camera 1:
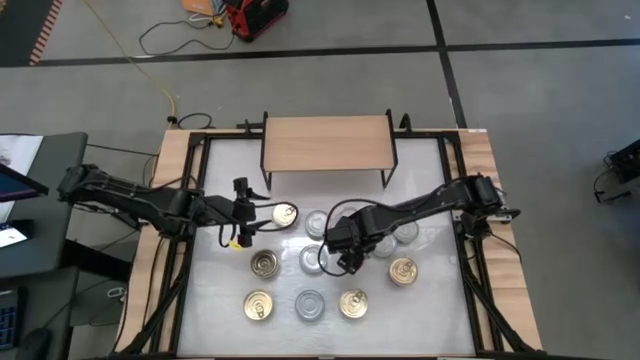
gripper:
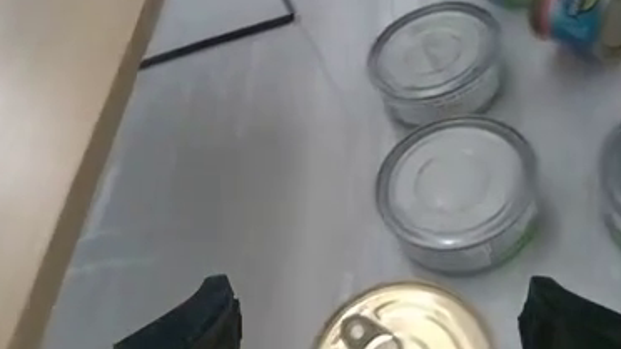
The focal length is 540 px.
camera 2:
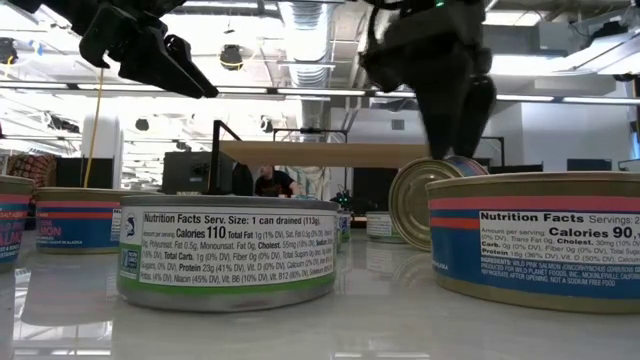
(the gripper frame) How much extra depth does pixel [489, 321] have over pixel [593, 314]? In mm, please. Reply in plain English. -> It's 176 millimeters farther away.
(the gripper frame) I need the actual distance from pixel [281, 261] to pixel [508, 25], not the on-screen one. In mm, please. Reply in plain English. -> The distance is about 227 millimeters.
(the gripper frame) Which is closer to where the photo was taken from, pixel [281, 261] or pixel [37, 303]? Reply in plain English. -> That's pixel [37, 303].
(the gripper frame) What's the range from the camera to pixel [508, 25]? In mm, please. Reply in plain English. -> It's 380 millimeters away.
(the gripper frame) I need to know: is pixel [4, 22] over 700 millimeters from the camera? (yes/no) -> No
